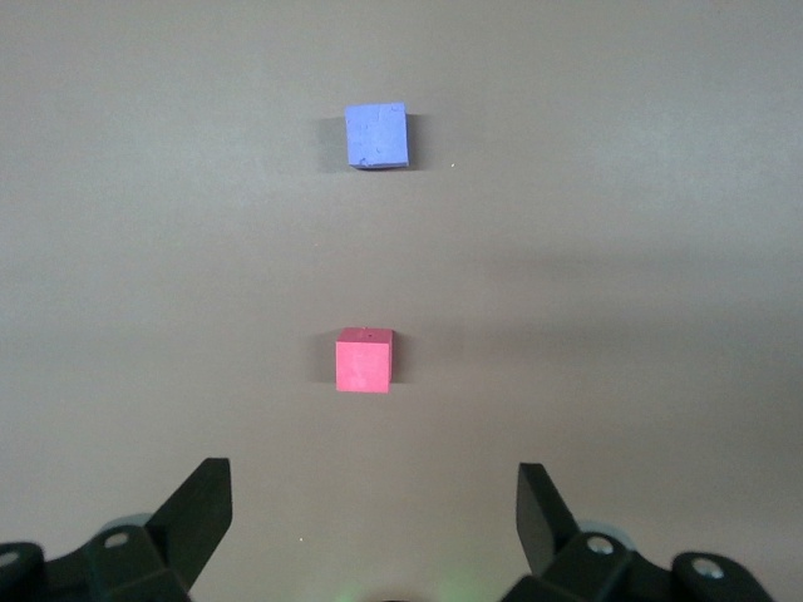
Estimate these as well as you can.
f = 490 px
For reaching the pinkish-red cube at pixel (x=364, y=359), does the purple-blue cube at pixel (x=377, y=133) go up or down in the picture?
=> Down
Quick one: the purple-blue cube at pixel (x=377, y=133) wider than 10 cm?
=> No
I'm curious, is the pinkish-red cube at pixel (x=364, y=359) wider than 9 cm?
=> No
